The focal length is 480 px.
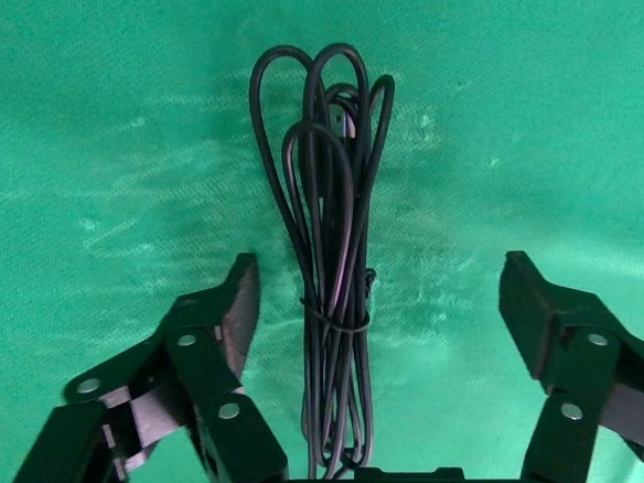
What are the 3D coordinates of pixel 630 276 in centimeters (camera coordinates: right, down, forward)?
(11.5, 1.3, 17.1)

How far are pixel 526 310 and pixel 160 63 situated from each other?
0.394ft

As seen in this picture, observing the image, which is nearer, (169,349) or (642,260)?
(169,349)

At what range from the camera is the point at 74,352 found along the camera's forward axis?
151mm

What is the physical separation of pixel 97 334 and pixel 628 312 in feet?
0.616

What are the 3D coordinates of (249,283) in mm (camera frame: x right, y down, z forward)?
(-21, 13, 143)

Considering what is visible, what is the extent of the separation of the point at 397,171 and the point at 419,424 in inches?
3.85

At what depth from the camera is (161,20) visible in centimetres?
12.9

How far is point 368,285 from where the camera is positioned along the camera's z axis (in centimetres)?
15.4

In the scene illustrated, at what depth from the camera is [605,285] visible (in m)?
0.171

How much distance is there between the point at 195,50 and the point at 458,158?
0.271ft

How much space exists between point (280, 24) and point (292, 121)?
0.026 metres

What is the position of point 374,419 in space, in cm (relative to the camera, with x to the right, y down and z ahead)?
(2.0, 6.7, 17.7)

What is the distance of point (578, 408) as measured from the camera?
0.277 ft

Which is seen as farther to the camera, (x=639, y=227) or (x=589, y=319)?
(x=639, y=227)

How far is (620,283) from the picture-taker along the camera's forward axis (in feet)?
0.562

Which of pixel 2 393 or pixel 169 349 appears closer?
pixel 169 349

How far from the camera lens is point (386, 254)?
0.517 feet

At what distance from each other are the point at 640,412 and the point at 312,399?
3.63 inches

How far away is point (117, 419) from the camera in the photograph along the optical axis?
0.098m

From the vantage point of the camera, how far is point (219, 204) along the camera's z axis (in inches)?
5.69
